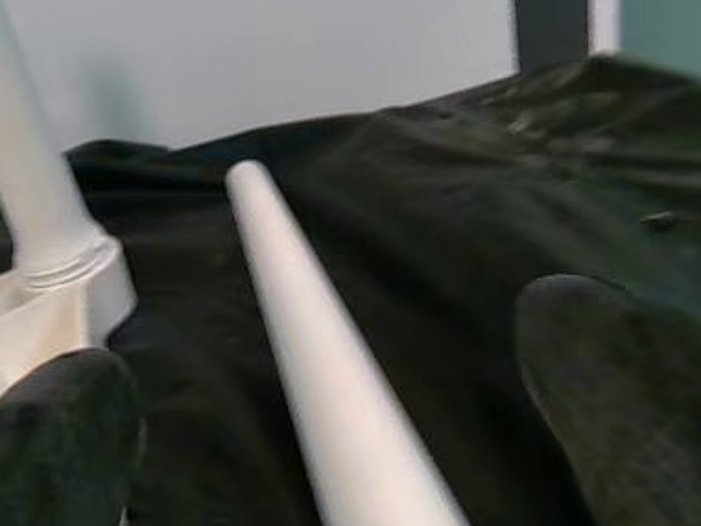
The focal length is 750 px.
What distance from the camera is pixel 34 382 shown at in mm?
79

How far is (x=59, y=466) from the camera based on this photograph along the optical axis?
0.070 meters

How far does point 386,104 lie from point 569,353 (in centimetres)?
59.9

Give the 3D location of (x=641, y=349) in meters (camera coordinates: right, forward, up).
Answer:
(0.029, 0.080, -0.009)

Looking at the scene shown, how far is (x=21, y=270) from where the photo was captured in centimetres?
30.0

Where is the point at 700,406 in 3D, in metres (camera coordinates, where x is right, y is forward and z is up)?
(0.032, 0.073, -0.013)

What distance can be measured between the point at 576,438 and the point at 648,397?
0.012m

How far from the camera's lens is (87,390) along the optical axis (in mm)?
82

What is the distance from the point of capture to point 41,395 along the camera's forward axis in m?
0.076

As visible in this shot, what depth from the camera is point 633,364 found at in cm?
8.0

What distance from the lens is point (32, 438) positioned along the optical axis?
0.069 m

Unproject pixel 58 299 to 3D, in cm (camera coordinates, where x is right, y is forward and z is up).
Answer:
(-11.8, 29.0, -1.5)

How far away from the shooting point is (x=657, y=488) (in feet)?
0.242

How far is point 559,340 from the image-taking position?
93mm
